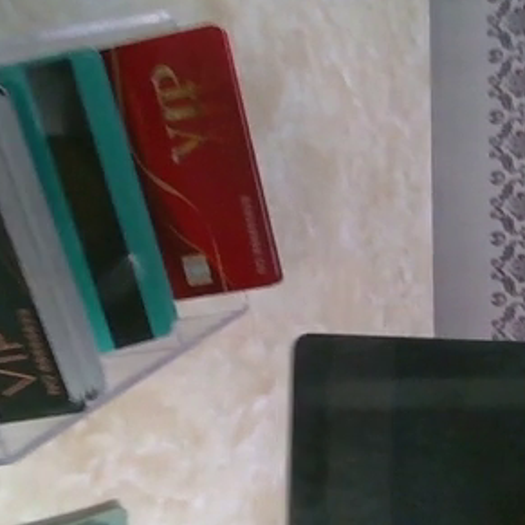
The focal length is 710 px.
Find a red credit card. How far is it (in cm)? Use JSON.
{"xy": [177, 85], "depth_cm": 22.3}
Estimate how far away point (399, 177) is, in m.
0.576
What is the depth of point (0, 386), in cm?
18.8
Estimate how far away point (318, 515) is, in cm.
11.4
